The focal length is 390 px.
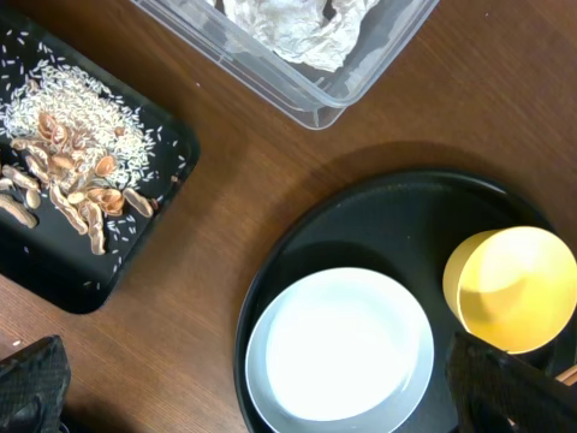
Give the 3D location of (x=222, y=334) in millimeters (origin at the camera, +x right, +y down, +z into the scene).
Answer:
(-64, 115, 376)

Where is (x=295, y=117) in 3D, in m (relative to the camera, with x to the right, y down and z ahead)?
(0.006, -0.093, 0.366)

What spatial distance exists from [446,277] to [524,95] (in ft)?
0.66

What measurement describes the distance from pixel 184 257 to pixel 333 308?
0.15 meters

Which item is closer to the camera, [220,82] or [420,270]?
[220,82]

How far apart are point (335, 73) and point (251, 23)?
0.289 feet

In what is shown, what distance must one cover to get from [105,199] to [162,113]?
91 mm

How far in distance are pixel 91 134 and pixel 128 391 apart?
0.24 m

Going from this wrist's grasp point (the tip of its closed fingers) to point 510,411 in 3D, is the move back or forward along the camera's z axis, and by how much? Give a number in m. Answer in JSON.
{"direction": "back", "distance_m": 0.018}

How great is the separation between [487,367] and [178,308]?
324mm

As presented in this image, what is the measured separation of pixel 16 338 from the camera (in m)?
0.34

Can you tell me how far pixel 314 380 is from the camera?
0.39 m

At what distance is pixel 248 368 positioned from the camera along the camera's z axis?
36.6 cm

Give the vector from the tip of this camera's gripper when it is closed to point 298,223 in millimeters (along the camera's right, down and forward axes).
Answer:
(17, -28, 273)

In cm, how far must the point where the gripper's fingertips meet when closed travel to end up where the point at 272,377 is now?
31.5

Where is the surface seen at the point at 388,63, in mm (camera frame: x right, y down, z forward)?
(93, -143, 371)

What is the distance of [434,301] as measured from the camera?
41.1cm

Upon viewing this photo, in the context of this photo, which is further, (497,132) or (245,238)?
(497,132)

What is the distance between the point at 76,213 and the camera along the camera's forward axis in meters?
0.33

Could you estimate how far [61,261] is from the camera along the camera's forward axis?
341 millimetres

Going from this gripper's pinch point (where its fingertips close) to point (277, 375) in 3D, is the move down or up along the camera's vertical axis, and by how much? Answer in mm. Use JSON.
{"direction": "down", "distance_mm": 124}

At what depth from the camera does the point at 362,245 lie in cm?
39.1

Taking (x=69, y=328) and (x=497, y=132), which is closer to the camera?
(x=69, y=328)

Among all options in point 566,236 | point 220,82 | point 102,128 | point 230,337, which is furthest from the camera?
point 566,236

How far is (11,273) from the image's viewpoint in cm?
32.1

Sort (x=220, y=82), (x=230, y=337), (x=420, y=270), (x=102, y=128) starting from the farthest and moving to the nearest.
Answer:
(x=420, y=270), (x=230, y=337), (x=220, y=82), (x=102, y=128)

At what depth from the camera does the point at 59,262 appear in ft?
1.12
